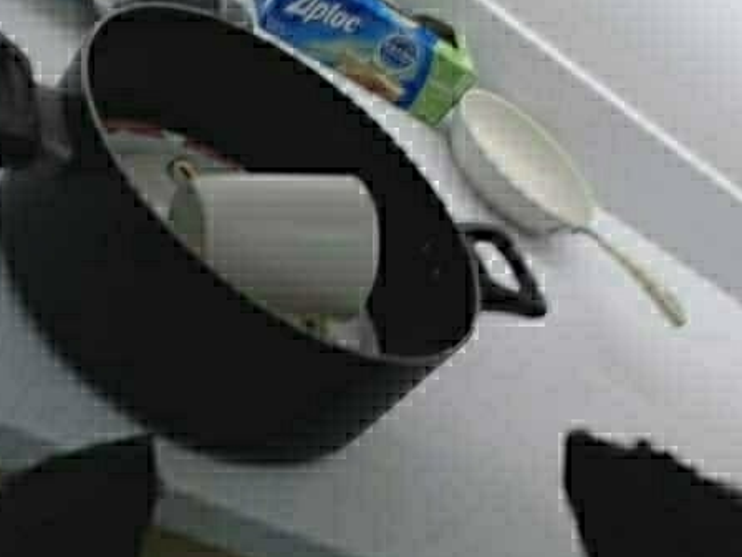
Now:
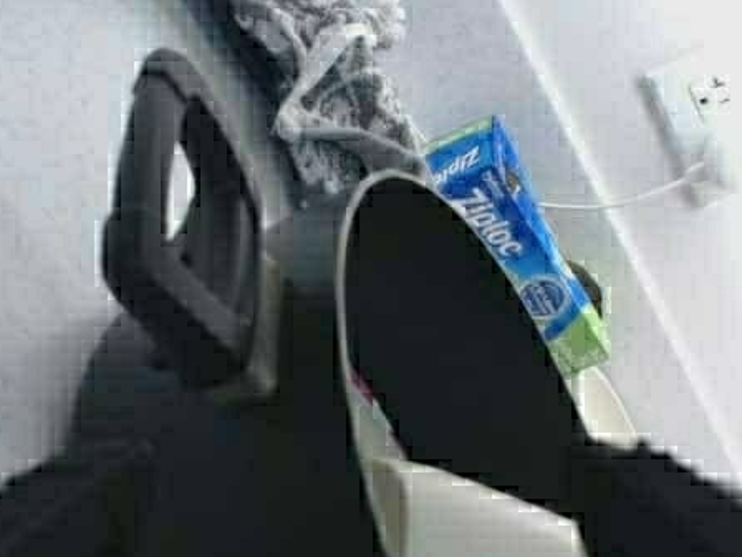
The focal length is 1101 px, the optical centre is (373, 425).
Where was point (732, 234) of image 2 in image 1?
out of view
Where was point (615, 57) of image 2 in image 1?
out of view
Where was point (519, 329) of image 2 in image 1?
[303, 83]
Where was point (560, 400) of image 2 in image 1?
[357, 122]
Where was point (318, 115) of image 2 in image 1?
out of view
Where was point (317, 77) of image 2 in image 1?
out of view
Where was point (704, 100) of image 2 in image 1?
out of view
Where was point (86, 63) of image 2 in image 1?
out of view
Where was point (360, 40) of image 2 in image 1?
out of view
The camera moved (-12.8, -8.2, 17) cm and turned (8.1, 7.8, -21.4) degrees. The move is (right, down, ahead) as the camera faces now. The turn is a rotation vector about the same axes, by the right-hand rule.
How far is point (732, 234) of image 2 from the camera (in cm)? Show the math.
Same point in image 1: out of view, so can't triangulate
Depth by eye ≈ 77.3 cm
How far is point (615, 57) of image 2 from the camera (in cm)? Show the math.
Same point in image 1: out of view, so can't triangulate
Depth by eye ≈ 70.4 cm
